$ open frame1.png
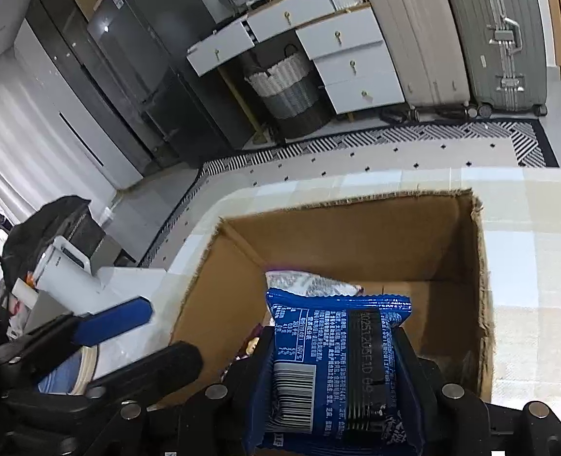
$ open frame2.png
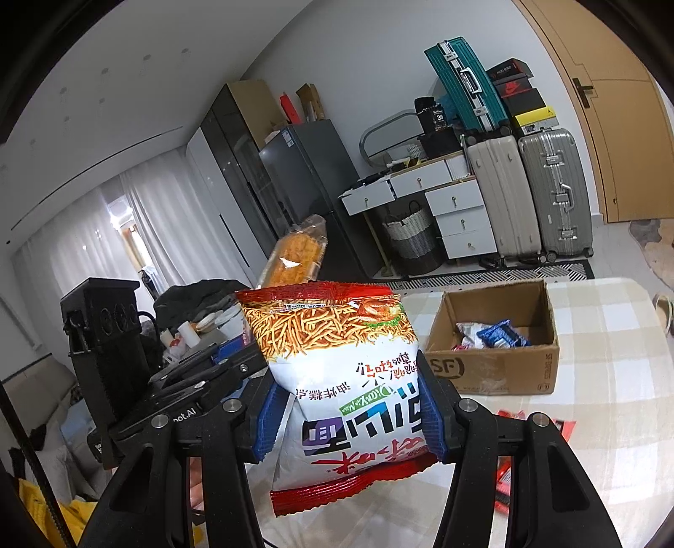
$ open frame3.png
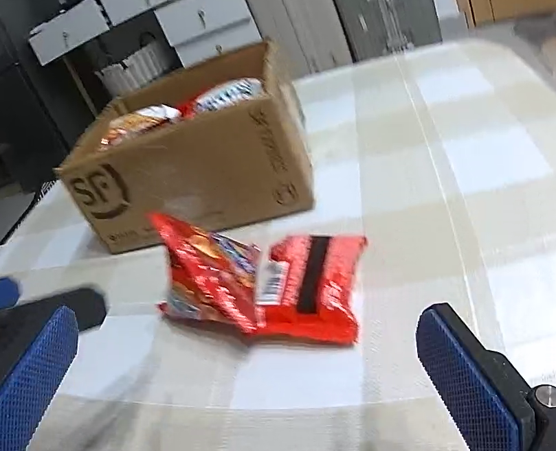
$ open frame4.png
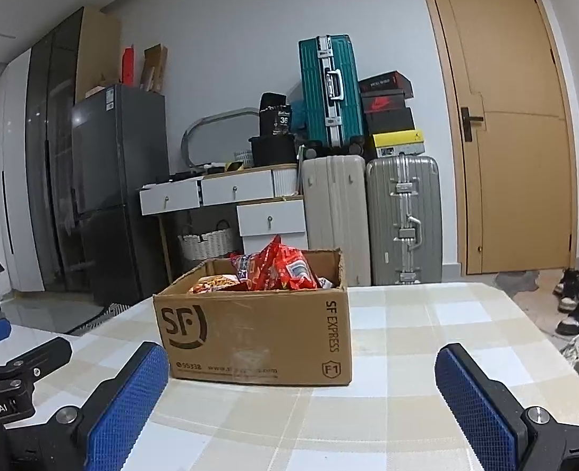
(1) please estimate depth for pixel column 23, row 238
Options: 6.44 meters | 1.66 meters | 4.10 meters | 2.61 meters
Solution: 2.61 meters
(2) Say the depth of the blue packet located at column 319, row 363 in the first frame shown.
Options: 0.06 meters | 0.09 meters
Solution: 0.09 meters
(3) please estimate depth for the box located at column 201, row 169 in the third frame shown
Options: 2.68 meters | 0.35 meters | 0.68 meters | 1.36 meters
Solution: 0.35 meters
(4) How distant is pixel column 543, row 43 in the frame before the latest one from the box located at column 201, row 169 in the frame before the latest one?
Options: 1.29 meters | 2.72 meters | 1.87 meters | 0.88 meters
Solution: 1.87 meters
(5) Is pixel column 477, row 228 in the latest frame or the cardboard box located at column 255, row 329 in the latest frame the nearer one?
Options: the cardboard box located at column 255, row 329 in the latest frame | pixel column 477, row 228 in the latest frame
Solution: the cardboard box located at column 255, row 329 in the latest frame
